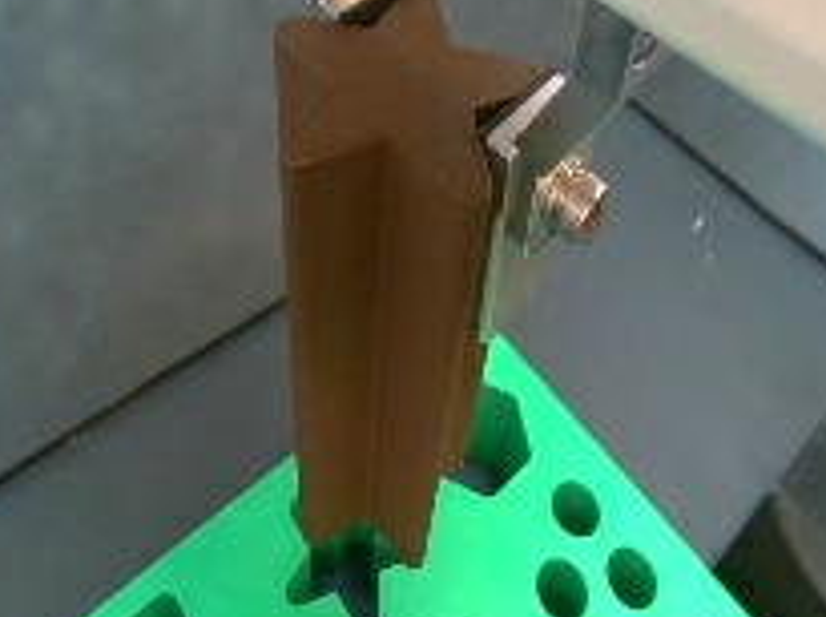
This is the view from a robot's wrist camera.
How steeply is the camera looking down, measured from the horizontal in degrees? 45
